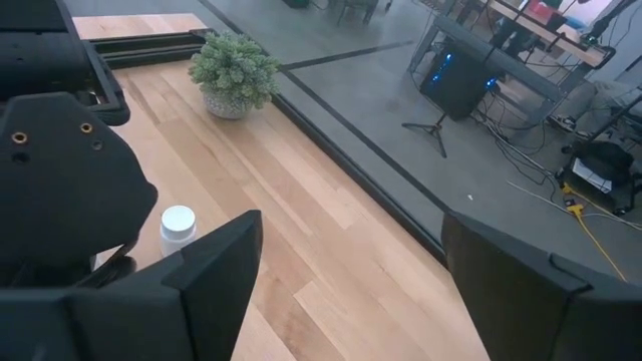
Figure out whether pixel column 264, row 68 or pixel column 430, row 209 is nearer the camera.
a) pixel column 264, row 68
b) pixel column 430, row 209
a
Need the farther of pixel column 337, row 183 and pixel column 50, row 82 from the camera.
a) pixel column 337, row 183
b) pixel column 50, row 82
a
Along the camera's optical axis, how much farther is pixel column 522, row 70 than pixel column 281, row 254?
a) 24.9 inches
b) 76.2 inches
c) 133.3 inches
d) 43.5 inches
b
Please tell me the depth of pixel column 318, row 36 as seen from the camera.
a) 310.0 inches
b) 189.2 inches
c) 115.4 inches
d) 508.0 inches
c
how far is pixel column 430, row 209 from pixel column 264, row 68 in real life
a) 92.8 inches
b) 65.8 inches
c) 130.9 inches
b
